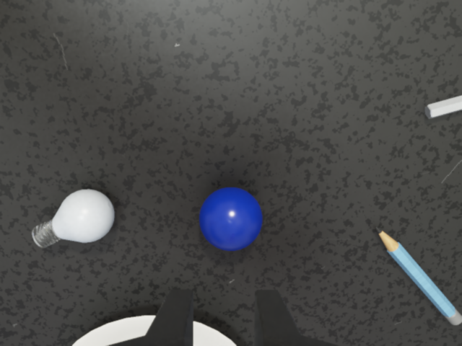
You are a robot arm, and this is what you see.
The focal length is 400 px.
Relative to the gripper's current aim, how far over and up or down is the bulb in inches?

3.1 inches to the left and 0.1 inches up, roughly.

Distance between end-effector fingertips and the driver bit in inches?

The gap is 7.5 inches.

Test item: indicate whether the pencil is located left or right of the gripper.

From what I can see, right.

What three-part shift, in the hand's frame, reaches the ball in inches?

0.1 inches to the right, 0.2 inches up and 4.3 inches forward in the hand's frame.

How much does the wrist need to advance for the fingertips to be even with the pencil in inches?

About 6.3 inches, forward only.

